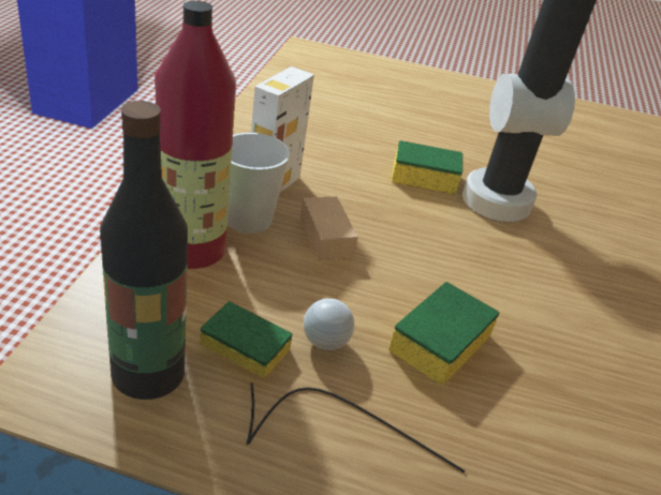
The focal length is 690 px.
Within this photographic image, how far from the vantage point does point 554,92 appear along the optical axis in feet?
3.035

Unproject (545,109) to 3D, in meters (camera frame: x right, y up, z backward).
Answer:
(0.282, 0.182, -0.930)

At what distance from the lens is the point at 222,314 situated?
0.752 metres

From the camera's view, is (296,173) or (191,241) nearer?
(191,241)

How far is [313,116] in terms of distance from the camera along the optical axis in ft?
3.973

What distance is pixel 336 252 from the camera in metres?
0.892

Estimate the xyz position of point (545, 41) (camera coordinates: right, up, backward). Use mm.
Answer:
(268, 259, -884)

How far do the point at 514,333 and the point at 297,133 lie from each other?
1.308 ft

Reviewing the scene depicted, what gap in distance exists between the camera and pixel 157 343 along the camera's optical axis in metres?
0.632

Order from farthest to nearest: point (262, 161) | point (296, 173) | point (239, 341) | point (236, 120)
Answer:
point (236, 120) > point (296, 173) > point (262, 161) > point (239, 341)

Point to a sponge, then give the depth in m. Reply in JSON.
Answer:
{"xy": [443, 332], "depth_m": 0.761}

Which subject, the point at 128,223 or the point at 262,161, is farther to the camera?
the point at 262,161

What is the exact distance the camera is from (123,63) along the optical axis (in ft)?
8.255

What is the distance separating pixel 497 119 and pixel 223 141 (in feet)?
1.347

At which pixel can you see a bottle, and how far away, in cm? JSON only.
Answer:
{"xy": [197, 132], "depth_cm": 72.8}

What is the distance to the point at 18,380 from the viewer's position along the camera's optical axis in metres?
0.669

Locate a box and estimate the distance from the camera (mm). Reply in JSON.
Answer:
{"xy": [284, 115], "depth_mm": 916}

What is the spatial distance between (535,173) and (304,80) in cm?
45.0

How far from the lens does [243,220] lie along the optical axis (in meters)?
0.900

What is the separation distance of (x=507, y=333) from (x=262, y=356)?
306mm
